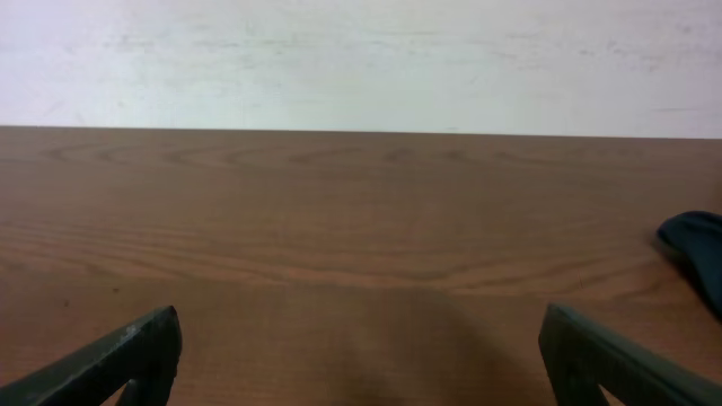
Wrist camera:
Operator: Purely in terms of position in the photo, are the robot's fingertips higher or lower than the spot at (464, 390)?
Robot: higher
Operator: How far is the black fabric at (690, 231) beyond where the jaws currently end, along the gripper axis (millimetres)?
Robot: 212 mm
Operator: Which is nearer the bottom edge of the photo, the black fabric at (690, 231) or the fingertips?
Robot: the fingertips
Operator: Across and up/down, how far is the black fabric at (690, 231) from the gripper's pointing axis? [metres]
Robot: right 0.294 m and down 0.087 m
